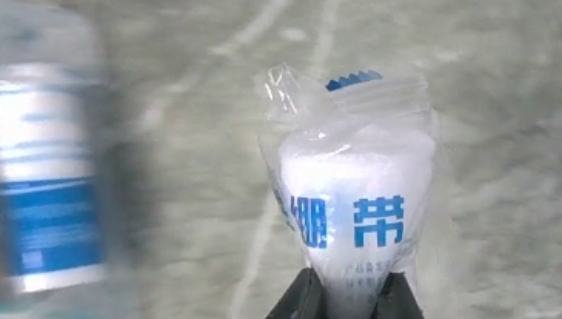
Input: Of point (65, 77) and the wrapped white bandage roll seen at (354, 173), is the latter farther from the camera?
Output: No
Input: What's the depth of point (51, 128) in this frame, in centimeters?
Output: 26 cm
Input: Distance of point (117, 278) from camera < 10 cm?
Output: No
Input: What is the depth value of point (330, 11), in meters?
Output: 0.25 m
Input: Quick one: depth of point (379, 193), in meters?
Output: 0.13 m
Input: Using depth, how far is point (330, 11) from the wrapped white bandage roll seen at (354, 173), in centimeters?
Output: 14 cm
